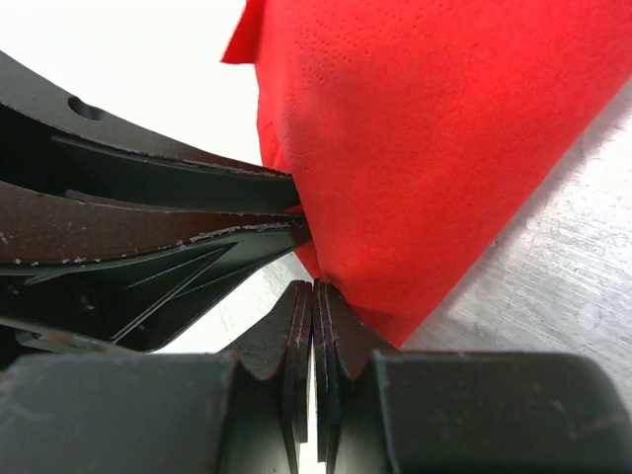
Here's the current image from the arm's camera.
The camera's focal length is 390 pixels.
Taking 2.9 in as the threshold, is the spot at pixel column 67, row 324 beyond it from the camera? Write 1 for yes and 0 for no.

1

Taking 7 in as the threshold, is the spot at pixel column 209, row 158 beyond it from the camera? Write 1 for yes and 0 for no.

0

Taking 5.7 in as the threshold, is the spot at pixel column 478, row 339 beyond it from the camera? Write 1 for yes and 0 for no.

0

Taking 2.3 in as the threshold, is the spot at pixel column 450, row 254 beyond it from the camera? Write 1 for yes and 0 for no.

1

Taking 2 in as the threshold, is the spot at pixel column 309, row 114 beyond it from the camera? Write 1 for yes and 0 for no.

1

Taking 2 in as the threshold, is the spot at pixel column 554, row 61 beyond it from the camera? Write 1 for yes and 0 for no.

1

